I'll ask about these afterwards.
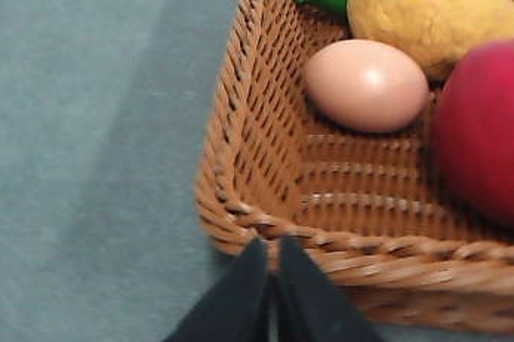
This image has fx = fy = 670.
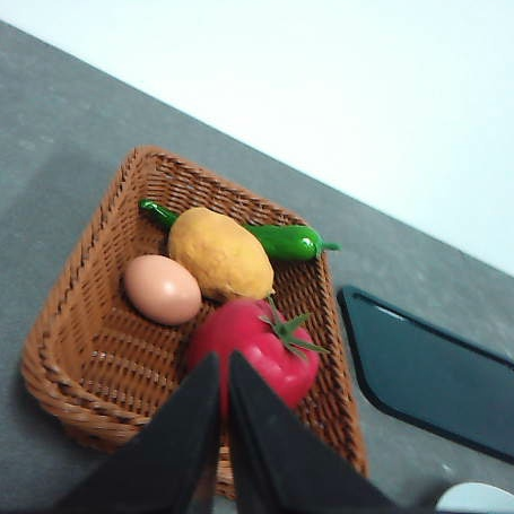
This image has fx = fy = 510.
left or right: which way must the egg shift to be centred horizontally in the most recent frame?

right

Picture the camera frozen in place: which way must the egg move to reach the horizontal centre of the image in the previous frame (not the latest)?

left

